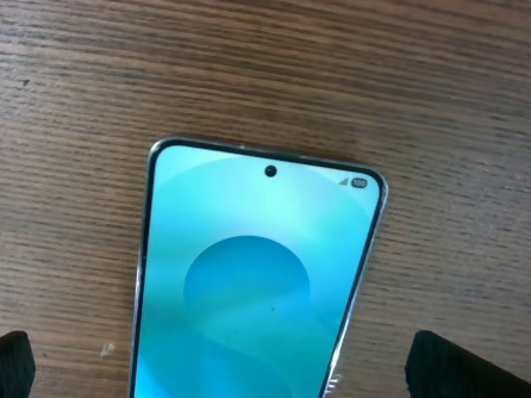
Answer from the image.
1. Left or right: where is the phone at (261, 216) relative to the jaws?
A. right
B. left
A
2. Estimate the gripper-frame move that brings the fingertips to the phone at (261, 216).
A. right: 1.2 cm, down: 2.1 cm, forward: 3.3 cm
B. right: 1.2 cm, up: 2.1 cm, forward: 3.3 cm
B
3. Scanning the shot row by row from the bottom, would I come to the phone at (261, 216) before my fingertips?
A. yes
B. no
B
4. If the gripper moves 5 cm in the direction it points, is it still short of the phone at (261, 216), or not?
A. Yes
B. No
B
